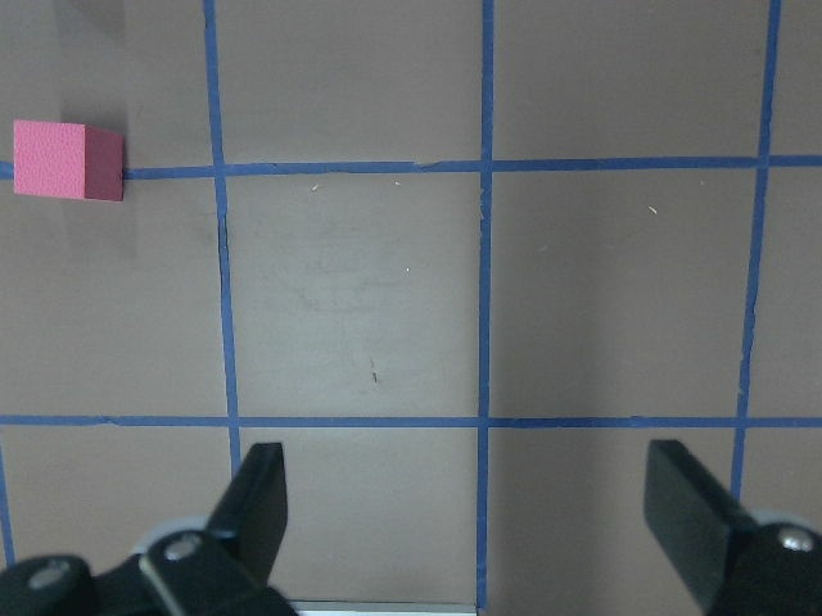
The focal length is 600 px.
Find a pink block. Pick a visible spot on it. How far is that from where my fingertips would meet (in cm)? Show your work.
Where the fingertips would meet: pixel (464, 451), depth ≈ 15.9 cm
Pink block: pixel (68, 159), depth ≈ 48.6 cm
Forward = object depth - fingertip depth = 48.6 - 15.9 = 32.7 cm
Right of the fingertips ≈ -29.8 cm
Down from the fingertips ≈ -15.7 cm
Straight-line distance = sqrt(forward^2 + right^2 + down^2) = sqrt(32.7^2 + (-29.8)^2 + (-15.7)^2) = 46.9 cm
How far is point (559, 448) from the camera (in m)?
0.571
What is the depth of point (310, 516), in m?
0.591
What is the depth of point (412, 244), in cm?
54.6
